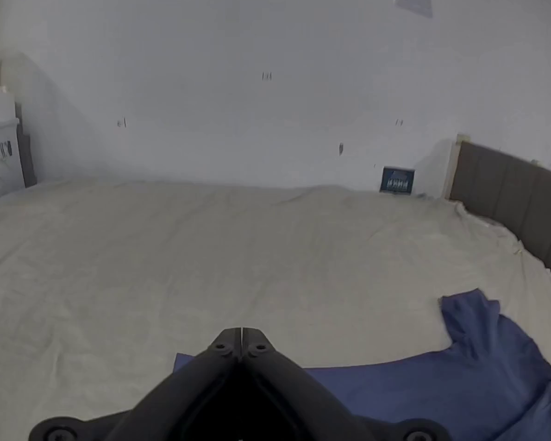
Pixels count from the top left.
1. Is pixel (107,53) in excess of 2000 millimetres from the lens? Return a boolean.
false
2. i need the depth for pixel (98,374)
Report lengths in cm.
Somewhere near 24.5 centimetres.
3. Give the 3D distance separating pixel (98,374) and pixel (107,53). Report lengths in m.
Best guess: 1.208 metres.
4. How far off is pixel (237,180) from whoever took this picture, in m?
I'd say 1.108 metres.
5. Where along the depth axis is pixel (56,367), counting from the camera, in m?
Pixel (56,367) sits about 0.229 metres away.
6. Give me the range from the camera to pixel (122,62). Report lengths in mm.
856 millimetres.
